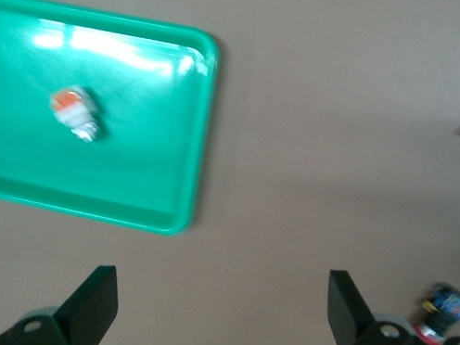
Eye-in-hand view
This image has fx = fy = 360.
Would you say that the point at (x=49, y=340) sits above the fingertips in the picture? no
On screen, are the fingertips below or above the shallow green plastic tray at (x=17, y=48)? below
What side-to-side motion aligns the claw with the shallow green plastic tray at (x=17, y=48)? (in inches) 10.8 left
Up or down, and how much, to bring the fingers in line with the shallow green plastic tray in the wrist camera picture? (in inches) 6.6 up
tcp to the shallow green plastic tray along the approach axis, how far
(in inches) 11.5
